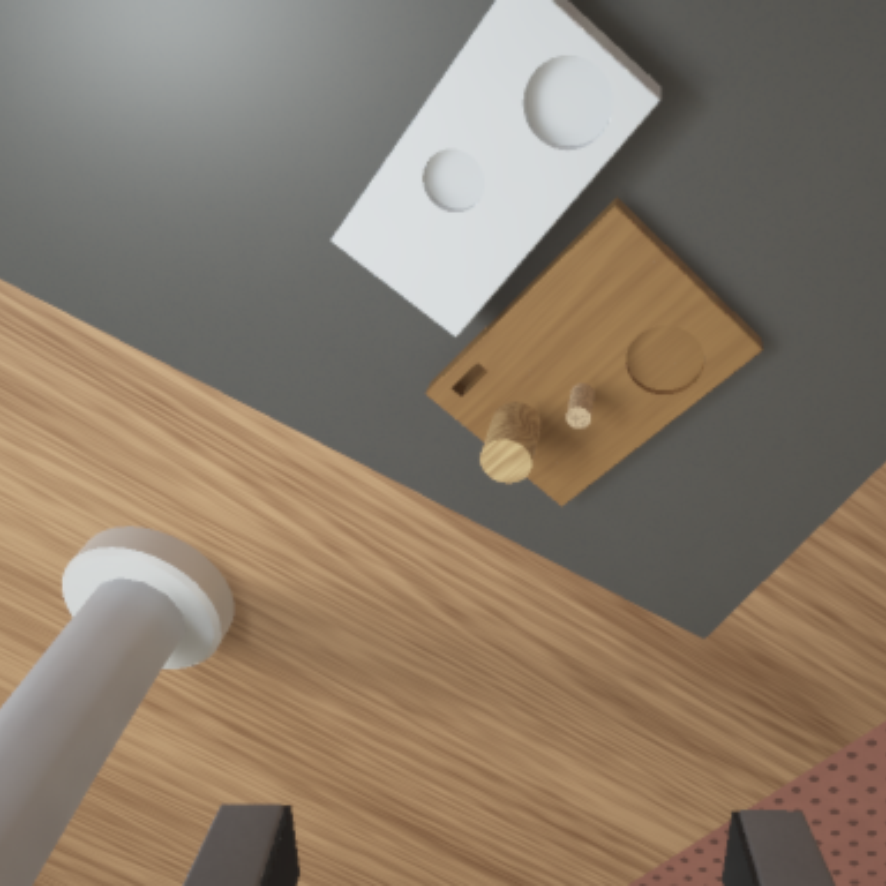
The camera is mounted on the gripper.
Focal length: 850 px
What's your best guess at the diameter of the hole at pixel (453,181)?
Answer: 23mm
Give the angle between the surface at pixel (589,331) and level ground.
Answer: 0°
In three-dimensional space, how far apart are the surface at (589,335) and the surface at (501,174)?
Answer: 75mm
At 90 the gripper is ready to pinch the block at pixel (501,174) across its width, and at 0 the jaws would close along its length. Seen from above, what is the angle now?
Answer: 52°
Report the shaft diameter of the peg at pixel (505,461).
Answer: 21mm
